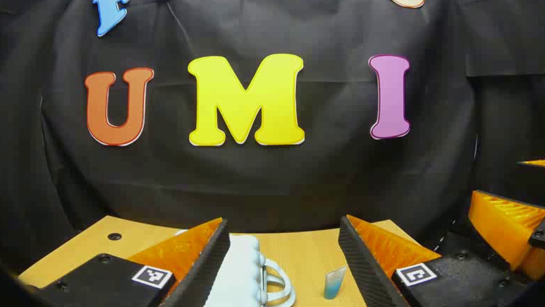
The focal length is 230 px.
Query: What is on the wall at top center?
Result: a yellow letter M
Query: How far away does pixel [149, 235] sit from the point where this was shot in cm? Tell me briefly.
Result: Roughly 63.5 cm.
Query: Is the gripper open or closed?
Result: The gripper is open.
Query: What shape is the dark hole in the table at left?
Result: round
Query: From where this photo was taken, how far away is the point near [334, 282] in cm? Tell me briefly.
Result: About 34.5 cm.
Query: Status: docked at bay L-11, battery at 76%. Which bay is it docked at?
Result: L-11
